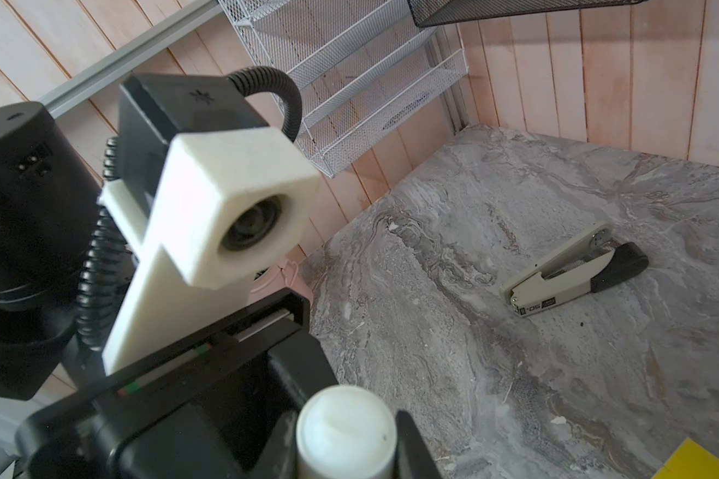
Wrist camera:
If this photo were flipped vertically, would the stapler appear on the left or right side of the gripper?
right
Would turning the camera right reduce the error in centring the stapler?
yes
